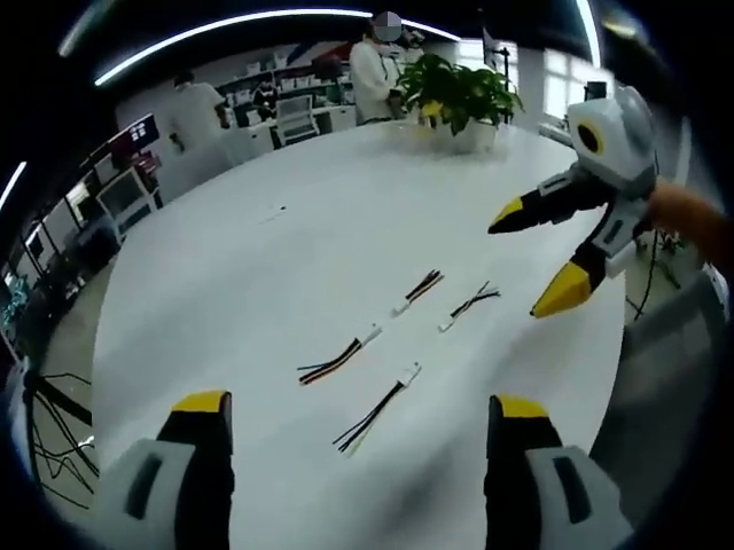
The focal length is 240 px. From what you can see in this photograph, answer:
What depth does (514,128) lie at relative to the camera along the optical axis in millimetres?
1192

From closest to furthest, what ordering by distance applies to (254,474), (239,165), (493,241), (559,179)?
(254,474) → (559,179) → (493,241) → (239,165)

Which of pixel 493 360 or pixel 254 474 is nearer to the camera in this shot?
pixel 254 474

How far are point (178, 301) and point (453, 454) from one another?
408 millimetres

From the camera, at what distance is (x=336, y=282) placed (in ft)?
0.954

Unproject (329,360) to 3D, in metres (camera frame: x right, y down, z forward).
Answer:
(-0.034, 0.072, 0.221)

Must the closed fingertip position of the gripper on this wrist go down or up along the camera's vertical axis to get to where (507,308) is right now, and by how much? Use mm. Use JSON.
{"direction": "up", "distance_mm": 23}

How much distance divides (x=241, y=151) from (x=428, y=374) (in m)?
1.062

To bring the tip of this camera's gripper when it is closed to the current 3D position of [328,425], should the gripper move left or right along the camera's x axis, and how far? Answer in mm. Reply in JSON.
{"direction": "left", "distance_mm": 29}

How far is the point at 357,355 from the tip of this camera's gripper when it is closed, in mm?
99

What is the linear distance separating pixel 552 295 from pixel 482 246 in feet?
0.662

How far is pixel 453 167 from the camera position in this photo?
539 mm

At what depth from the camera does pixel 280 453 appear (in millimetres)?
158

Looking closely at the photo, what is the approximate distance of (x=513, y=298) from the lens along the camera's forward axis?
24.8cm

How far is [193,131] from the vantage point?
1.686 metres

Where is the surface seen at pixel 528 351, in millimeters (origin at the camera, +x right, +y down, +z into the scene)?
(166, 68, 200)

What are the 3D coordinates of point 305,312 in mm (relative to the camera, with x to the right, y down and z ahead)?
(-67, 31, 264)

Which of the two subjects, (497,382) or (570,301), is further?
(497,382)

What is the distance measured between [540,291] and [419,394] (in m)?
0.205

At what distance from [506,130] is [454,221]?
54.00 inches

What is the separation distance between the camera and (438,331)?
0.231 metres

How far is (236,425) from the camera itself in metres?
0.174

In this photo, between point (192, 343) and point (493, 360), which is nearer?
point (493, 360)

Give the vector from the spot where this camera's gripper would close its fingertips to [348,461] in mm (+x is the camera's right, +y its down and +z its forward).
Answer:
(-11, 90, 30)

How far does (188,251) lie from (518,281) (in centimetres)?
57.5

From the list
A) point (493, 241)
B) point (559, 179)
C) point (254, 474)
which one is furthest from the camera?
point (493, 241)

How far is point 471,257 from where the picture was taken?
302 millimetres
